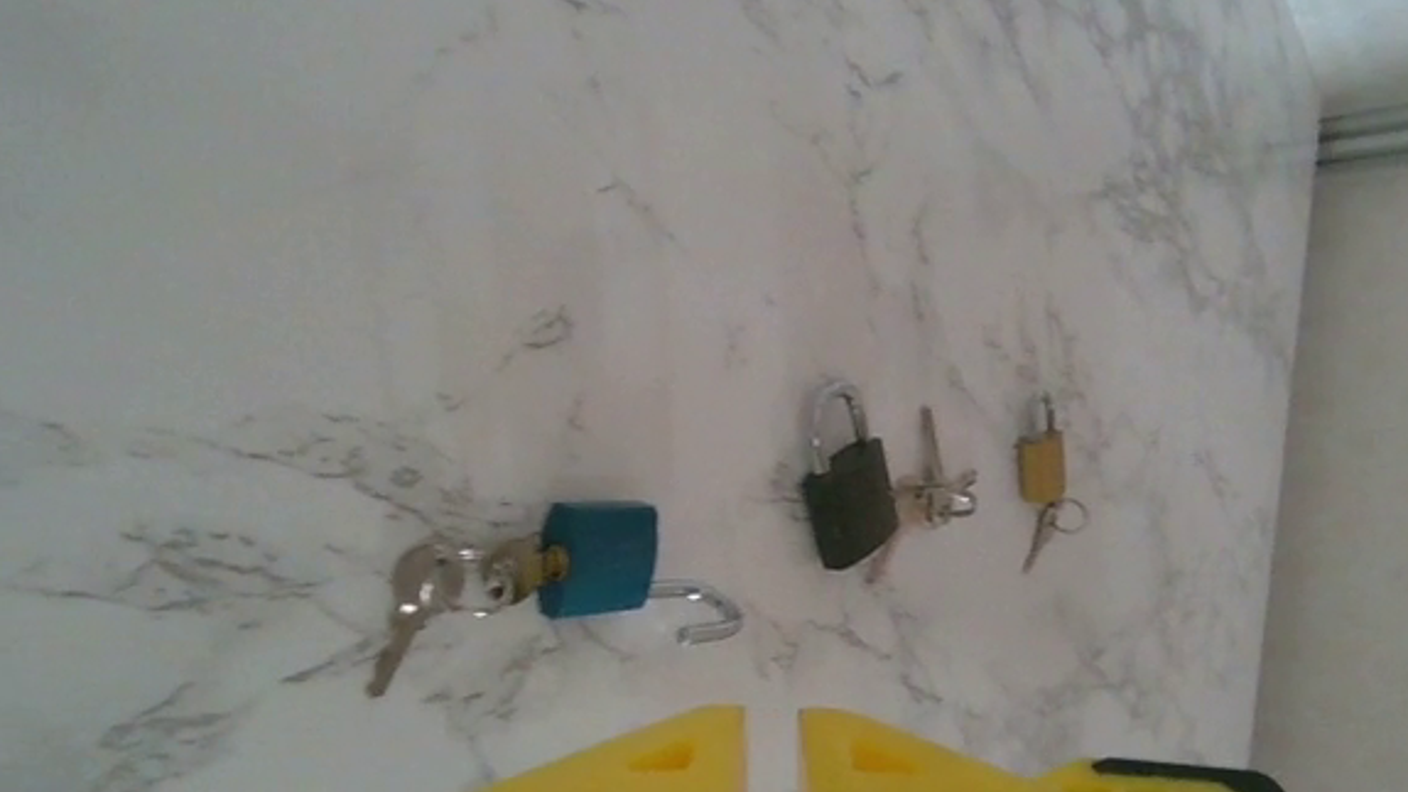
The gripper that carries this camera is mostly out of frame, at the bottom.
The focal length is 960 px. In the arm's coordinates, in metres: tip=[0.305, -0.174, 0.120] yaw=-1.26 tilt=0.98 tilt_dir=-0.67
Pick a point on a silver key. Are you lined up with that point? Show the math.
Silver key: pixel (428, 574)
Spot straight below the gripper: (281, 613)
Gap right in the picture ≈ 0.028 m
Gap up in the picture ≈ 0.003 m
Picture right, in the arm's axes = (cos(yaw), sin(yaw)) = (cos(-1.26), sin(-1.26)) = (0.306, -0.952)
Picture up, in the arm's axes = (-sin(yaw), cos(yaw)) = (0.952, 0.306)
Move = gap right × picture right + gap up × picture up = 0.028 × (0.306, -0.952) + 0.003 × (0.952, 0.306) = (0.011, -0.026) m
Goal = tip + move = (0.305, -0.174) + (0.011, -0.026) = (0.316, -0.200) m
Length of the move = √(0.011² + (-0.026)²) = 0.028 m
Lined up (within 0.02 m)? 0.028 ≥ 0.02, so no
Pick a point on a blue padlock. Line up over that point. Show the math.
Blue padlock: pixel (607, 538)
Spot straight below the gripper: (281, 613)
Gap right in the picture ≈ 0.064 m
Gap up in the picture ≈ 0.009 m
Picture right, in the arm's axes = (cos(yaw), sin(yaw)) = (cos(-1.26), sin(-1.26)) = (0.306, -0.952)
Picture up, in the arm's axes = (-sin(yaw), cos(yaw)) = (0.952, 0.306)
Move = gap right × picture right + gap up × picture up = 0.064 × (0.306, -0.952) + 0.009 × (0.952, 0.306) = (0.028, -0.058) m
Goal = tip + move = (0.305, -0.174) + (0.028, -0.058) = (0.333, -0.232) m
Length of the move = √(0.028² + (-0.058)²) = 0.064 m
Already lined up (within 0.02 m)? 0.064 ≥ 0.02, so no
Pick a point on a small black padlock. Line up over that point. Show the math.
Small black padlock: pixel (847, 489)
Spot straight below the gripper: (281, 613)
Gap right in the picture ≈ 0.149 m
Gap up in the picture ≈ 0.016 m
Picture right, in the arm's axes = (cos(yaw), sin(yaw)) = (cos(-1.26), sin(-1.26)) = (0.306, -0.952)
Picture up, in the arm's axes = (-sin(yaw), cos(yaw)) = (0.952, 0.306)
Move = gap right × picture right + gap up × picture up = 0.149 × (0.306, -0.952) + 0.016 × (0.952, 0.306) = (0.061, -0.137) m
Goal = tip + move = (0.305, -0.174) + (0.061, -0.137) = (0.366, -0.311) m
Length of the move = √(0.061² + (-0.137)²) = 0.150 m
Already lined up (within 0.02 m)? 0.150 ≥ 0.02, so no
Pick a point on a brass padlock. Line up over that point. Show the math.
Brass padlock: pixel (1043, 452)
Spot straight below the gripper: (281, 613)
Gap right in the picture ≈ 0.284 m
Gap up in the picture ≈ 0.024 m
Picture right, in the arm's axes = (cos(yaw), sin(yaw)) = (cos(-1.26), sin(-1.26)) = (0.306, -0.952)
Picture up, in the arm's axes = (-sin(yaw), cos(yaw)) = (0.952, 0.306)
Move = gap right × picture right + gap up × picture up = 0.284 × (0.306, -0.952) + 0.024 × (0.952, 0.306) = (0.110, -0.263) m
Goal = tip + move = (0.305, -0.174) + (0.110, -0.263) = (0.415, -0.437) m
Length of the move = √(0.110² + (-0.263)²) = 0.285 m
Already lined up (within 0.02 m)? 0.285 ≥ 0.02, so no
